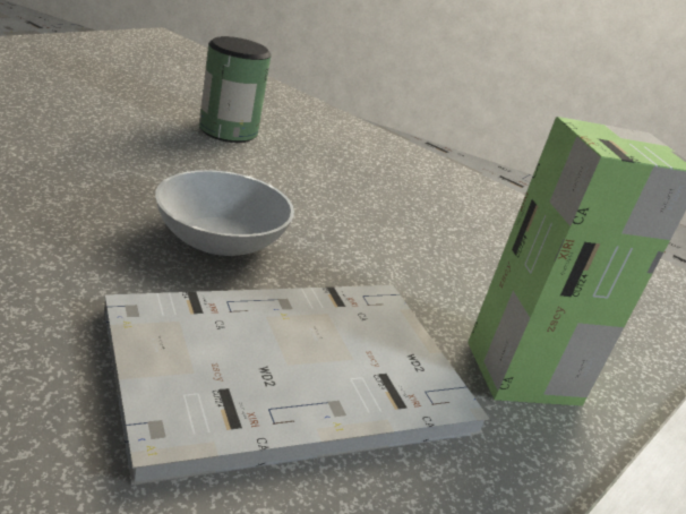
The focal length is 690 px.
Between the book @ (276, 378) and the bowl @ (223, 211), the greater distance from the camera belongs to the bowl.
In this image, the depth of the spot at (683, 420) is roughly 535 mm.
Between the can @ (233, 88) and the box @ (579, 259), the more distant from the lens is the can.
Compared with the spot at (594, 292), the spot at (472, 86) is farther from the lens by 2328 mm.
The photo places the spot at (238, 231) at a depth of 650 mm.
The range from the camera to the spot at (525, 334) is 492 mm.
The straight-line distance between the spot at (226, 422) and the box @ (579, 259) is 255 mm.
